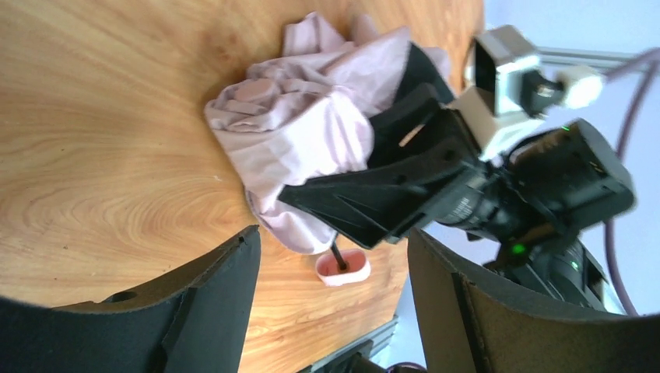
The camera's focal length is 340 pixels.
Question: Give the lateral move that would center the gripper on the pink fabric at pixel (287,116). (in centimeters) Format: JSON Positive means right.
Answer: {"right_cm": -2.6}

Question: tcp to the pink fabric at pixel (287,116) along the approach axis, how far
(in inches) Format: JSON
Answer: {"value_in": 2.7}

